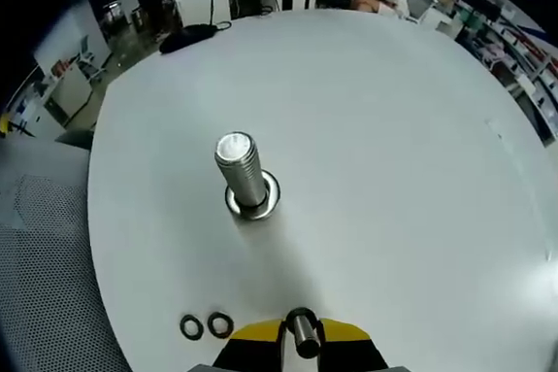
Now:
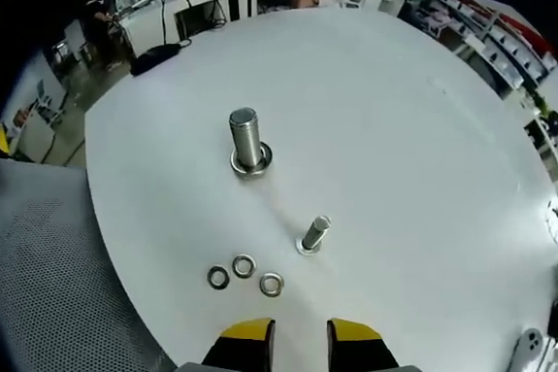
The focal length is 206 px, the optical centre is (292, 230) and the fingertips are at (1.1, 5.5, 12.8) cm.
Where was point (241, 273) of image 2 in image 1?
[217, 332]
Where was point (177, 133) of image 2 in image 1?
[184, 137]
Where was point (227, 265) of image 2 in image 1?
[203, 318]
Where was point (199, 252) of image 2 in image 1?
[182, 295]
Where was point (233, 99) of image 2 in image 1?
[257, 104]
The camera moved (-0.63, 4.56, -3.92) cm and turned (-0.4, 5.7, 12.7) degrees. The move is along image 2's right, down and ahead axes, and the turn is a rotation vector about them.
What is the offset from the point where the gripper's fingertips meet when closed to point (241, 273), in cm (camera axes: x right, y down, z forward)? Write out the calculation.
In image 1: (217, 332)
Lens distortion: too large to triangulate
Estimated depth ≈ 15.7 cm
Right of the camera ≈ -4.0 cm
Down from the camera ≈ 3.4 cm
From the fingertips = (right, down, depth) − fingertips = (-4.0, 3.4, 15.7) − (1.1, 5.5, 12.8) = (-5.1, -2.1, 2.9) cm
If I closed now, would that point be between the fingertips? no
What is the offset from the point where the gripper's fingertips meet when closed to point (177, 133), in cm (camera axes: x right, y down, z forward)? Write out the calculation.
In image 1: (184, 137)
Lens distortion: large, but it mostly cancels out here
Without the rotation = (184, 137) rotated by (0.4, -5.7, -12.7) degrees = (136, 159)
Parallax in x = 136 − 177 = -41 px
Pixels from centre = 136 − 292 = -156 px
Depth = (focal length × move right − pixels from centre × move ahead) ÷ parallax = (206 × (-0.63) − (-156) × (-3.92)) ÷ (-41) = (-129.78 − 611.52) ÷ (-41) = -741.3 ÷ (-41) = 18.1 cm
Right of the camera ≈ -12.6 cm
Down from the camera ≈ -10.6 cm
From the fingertips = (right, down, depth) − fingertips = (-12.6, -10.6, 18.1) − (1.1, 5.5, 12.8) = (-13.7, -16.1, 5.3) cm
If I closed now, would that point be between the fingertips? no
